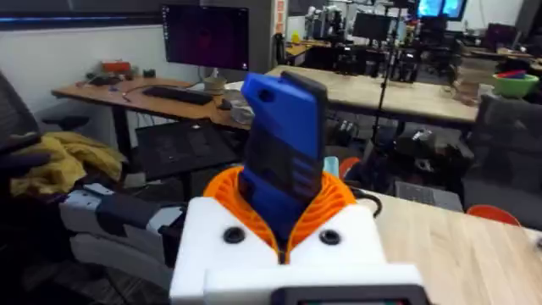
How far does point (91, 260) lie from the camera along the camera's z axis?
471 millimetres

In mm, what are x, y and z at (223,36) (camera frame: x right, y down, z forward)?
(-274, -603, 1666)

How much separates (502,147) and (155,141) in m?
1.89

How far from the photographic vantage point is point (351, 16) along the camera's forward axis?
4.41 m

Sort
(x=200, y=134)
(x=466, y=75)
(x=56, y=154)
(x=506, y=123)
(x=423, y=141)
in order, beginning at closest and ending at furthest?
(x=200, y=134) < (x=56, y=154) < (x=506, y=123) < (x=466, y=75) < (x=423, y=141)

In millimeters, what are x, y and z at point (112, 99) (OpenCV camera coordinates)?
(-822, -245, 1563)

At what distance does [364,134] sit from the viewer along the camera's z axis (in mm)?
2949

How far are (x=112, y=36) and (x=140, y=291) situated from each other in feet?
4.72

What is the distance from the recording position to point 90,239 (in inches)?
17.88

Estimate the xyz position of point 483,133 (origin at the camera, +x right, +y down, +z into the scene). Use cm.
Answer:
(121.7, -8.6, 181.0)

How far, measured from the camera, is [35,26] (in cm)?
145.9

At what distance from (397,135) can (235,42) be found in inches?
73.18

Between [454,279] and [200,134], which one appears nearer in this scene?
[454,279]

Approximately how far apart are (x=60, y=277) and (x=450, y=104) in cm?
257.3

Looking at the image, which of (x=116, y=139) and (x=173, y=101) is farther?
(x=116, y=139)

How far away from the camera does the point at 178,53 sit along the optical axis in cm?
182.8

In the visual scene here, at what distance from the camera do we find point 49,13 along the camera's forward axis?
150.1 cm

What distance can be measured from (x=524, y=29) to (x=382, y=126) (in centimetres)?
357.6

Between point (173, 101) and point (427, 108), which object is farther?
point (427, 108)

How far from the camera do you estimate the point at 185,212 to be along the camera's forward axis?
1.414 feet

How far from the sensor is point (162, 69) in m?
2.30

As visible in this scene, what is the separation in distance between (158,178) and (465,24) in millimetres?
5775

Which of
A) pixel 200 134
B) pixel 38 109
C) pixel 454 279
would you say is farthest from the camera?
pixel 38 109
